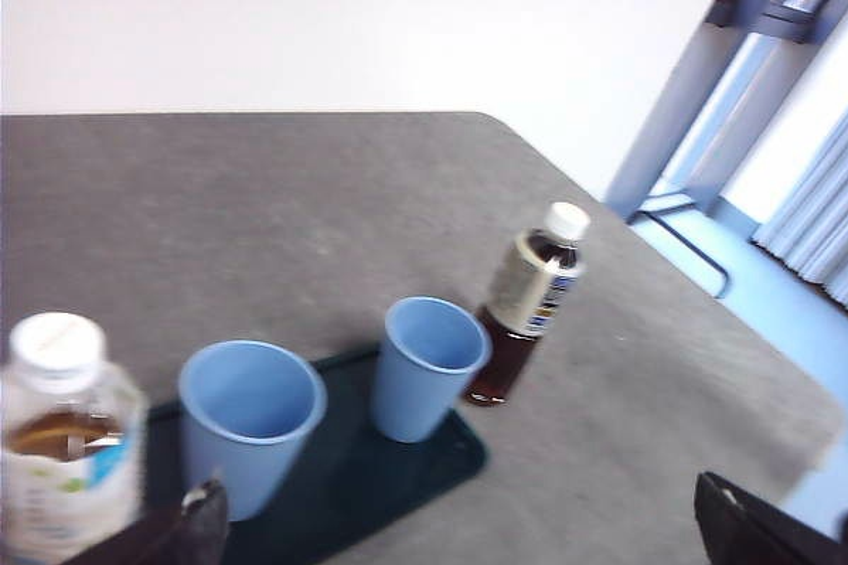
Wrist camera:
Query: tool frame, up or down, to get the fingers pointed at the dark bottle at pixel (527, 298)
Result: down
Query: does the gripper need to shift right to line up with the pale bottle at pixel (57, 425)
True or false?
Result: False.
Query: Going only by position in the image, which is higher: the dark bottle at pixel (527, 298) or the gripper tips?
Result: The dark bottle at pixel (527, 298).
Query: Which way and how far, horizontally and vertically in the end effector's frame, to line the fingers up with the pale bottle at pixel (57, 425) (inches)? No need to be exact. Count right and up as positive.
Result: -7, -2
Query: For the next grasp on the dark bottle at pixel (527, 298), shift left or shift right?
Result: right
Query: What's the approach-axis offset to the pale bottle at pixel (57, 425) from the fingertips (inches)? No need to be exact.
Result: 5
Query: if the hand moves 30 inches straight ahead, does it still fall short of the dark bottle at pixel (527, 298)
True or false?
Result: False.
